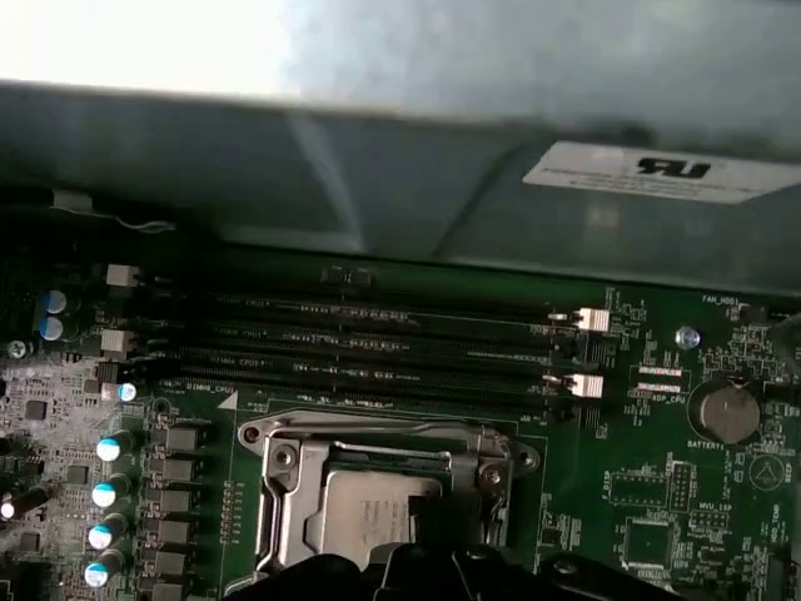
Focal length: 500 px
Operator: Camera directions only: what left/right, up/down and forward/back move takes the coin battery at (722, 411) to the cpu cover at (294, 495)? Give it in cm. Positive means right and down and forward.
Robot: -14.3, +2.7, -0.2
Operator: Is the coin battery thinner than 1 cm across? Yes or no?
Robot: No
